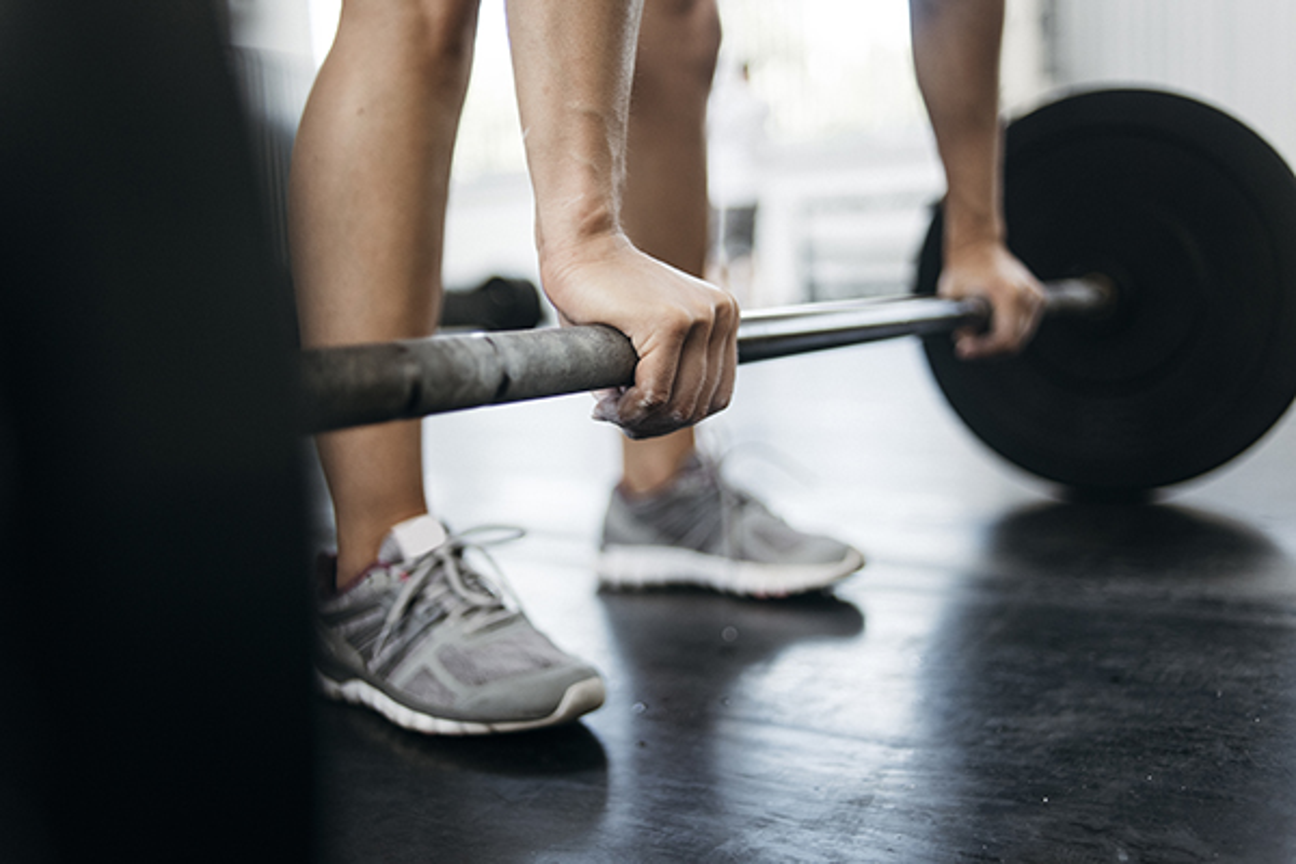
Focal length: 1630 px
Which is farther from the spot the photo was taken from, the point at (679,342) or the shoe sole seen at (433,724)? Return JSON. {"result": "shoe sole seen at (433,724)"}
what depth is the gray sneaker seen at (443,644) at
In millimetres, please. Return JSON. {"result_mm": 1134}
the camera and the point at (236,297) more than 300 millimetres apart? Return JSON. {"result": true}
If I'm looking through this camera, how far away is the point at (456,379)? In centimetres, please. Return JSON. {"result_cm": 81}
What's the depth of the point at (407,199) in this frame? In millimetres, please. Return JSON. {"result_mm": 1150}
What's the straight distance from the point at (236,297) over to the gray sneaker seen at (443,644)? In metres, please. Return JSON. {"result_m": 0.53}
